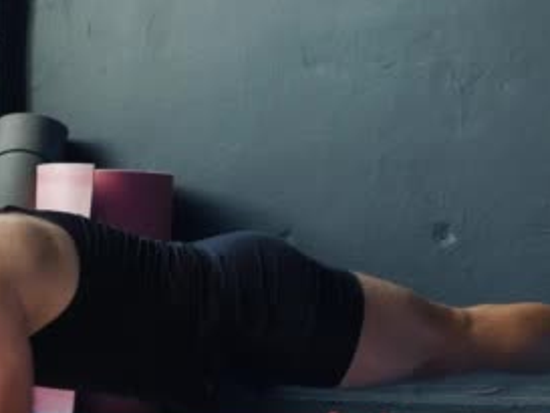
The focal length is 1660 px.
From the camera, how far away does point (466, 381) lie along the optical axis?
5.65 metres

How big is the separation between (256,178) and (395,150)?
20.7 inches

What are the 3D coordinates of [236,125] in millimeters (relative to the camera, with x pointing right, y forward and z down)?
(-139, 6013, -292)

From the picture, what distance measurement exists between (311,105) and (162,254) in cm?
237

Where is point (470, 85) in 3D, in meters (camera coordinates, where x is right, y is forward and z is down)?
(0.67, 5.73, -0.42)

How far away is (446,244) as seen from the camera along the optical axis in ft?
18.7

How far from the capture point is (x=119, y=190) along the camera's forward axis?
5.70 metres

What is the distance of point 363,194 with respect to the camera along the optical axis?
5.83 metres

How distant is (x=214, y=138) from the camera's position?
603 cm

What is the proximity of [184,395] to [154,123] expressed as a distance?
2560mm

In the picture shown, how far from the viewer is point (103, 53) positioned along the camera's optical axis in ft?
20.4

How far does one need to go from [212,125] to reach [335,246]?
645 millimetres

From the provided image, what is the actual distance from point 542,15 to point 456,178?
2.06 ft

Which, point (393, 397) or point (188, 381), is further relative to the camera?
point (393, 397)

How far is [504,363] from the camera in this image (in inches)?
152

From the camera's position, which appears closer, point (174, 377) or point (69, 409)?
point (174, 377)

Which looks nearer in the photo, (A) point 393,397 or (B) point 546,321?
(B) point 546,321

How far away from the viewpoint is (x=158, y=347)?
3582 mm

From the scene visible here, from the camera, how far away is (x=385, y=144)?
5.82 m

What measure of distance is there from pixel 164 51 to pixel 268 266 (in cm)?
259

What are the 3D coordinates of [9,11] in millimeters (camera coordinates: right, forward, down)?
(-1009, 6317, -742)
